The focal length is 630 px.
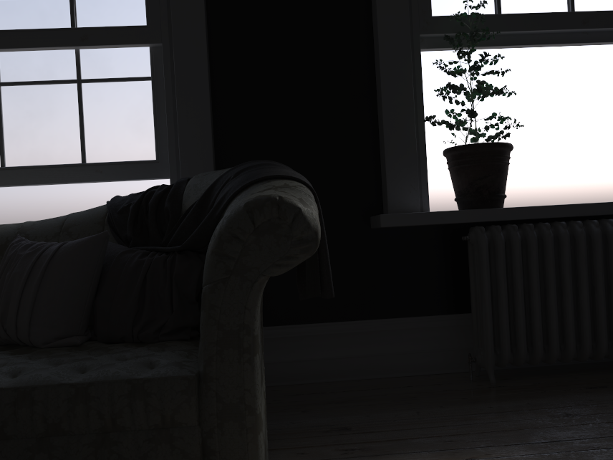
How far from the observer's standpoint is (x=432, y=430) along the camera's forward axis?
8.42 ft

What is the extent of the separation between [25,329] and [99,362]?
1.72ft

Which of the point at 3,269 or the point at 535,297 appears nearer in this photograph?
the point at 3,269

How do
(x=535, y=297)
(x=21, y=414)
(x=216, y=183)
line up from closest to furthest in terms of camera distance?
(x=21, y=414) → (x=216, y=183) → (x=535, y=297)

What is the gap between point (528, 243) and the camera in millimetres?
3299

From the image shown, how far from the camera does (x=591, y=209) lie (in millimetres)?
3396

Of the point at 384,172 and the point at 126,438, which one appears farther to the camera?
the point at 384,172

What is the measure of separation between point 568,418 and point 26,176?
115 inches

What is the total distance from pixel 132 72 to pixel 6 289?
5.00 feet

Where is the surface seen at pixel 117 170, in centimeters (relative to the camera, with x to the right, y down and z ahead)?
(-103, -32, 346)

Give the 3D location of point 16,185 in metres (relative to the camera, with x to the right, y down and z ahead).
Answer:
(-1.56, -0.24, 3.42)

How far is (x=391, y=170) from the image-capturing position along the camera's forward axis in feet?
11.4

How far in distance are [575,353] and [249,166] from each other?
6.86ft

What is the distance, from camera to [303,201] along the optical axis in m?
2.00

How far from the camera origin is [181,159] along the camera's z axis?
11.2ft

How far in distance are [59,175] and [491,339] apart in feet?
8.04

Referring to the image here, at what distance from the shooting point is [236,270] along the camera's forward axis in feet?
6.18

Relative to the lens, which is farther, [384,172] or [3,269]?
[384,172]

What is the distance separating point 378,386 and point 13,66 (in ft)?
8.57

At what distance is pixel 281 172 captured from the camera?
7.56 feet

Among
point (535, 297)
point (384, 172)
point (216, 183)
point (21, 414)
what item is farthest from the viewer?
point (384, 172)

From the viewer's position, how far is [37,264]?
97.5 inches

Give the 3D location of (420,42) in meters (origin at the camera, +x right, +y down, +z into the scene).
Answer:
(0.64, -1.05, 3.59)
